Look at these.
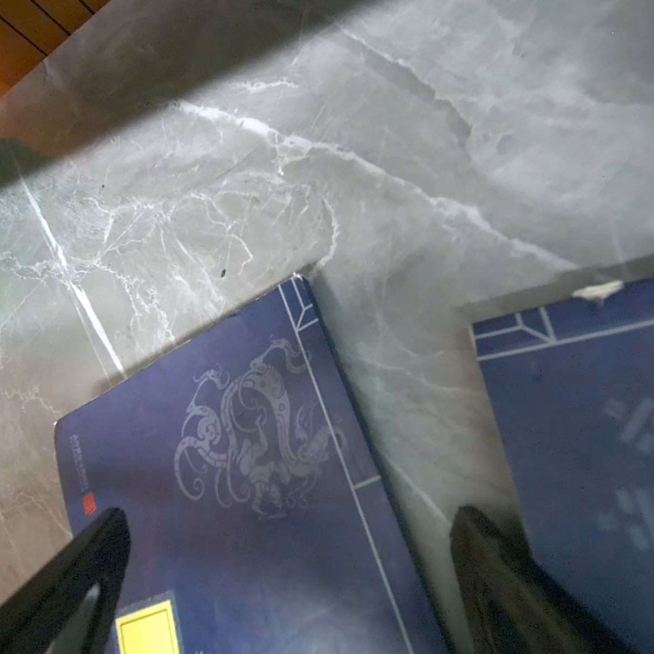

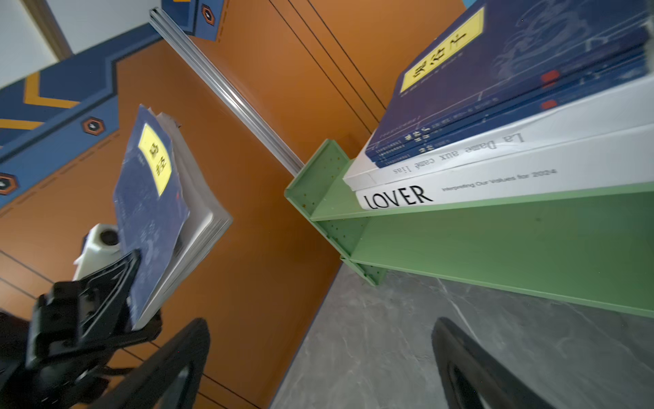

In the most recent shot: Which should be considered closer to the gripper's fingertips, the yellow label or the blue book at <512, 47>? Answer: blue book
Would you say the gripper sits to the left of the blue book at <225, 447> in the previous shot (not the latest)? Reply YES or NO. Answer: NO
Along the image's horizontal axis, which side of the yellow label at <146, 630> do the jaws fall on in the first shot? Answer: right
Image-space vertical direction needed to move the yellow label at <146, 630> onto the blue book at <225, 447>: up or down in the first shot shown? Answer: up
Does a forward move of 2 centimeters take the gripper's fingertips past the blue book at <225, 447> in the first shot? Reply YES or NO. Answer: NO
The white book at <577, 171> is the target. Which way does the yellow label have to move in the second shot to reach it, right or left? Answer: right
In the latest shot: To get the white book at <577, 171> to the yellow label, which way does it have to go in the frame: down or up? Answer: up
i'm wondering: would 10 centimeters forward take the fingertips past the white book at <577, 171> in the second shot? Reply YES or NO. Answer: YES
